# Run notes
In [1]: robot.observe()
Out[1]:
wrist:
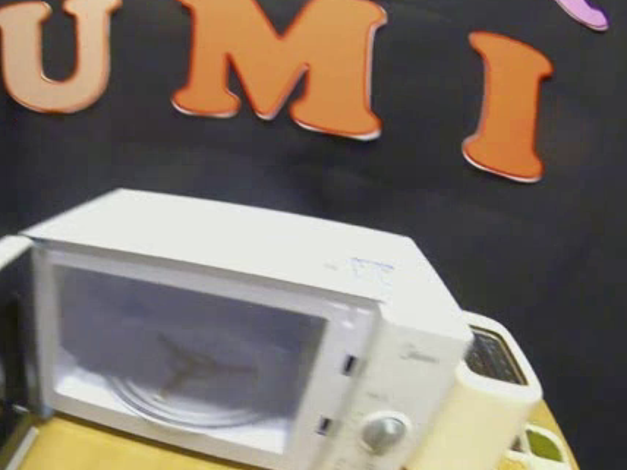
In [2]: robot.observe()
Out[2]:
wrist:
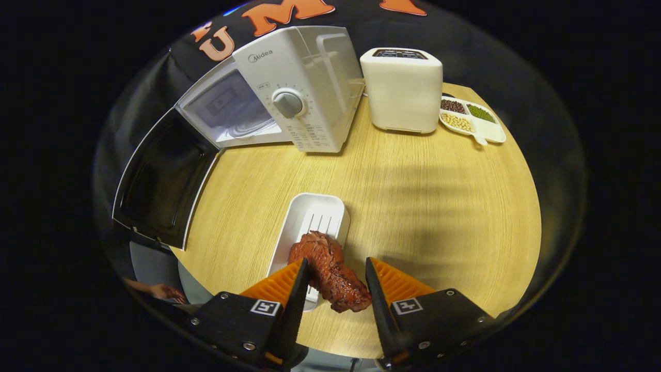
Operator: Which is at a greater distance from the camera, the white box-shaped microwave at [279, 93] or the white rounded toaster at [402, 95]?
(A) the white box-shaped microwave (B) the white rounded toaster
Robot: (B)
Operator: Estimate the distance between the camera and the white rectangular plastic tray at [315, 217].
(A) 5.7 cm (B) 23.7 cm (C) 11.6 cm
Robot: (B)
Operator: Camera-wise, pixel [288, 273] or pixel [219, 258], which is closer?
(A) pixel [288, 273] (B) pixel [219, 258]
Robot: (A)
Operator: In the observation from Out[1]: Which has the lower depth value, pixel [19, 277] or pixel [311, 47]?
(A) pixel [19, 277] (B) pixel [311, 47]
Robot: (A)
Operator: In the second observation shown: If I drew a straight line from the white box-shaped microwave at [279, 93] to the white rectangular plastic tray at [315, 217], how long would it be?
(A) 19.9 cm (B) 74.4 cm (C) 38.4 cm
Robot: (A)
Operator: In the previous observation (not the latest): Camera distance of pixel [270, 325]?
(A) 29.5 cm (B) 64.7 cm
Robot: (B)
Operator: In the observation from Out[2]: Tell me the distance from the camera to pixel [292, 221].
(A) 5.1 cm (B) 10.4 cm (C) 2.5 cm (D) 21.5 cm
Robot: (D)
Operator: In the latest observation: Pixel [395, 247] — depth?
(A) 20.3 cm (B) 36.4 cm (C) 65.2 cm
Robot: (A)
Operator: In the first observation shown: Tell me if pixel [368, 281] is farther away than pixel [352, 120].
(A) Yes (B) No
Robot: (B)
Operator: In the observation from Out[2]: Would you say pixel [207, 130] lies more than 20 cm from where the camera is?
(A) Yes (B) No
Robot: (A)
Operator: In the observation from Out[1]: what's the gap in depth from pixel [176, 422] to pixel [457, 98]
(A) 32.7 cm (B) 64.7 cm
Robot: (A)
